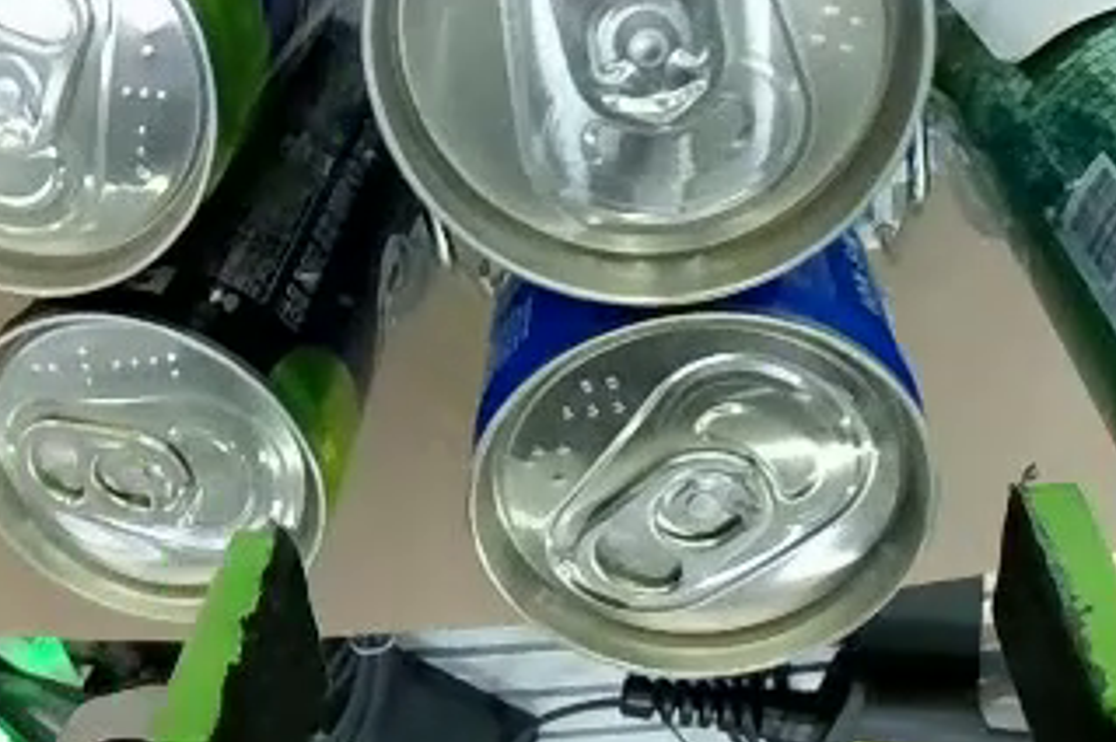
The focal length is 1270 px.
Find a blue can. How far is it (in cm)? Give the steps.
Location: (704, 481)
Edge pixels: (475, 497), (926, 438)
Apparent size = sqrt((926 - 475)^2 + (497 - 438)^2) = 455 px
True size ≈ 4.9 cm
Distance from the camera = focal length * true size / apparent size = 1270 * 4.9 / 455 = 13.7 cm
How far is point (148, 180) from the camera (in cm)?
13.8
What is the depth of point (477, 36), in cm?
11.3
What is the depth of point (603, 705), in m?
0.544
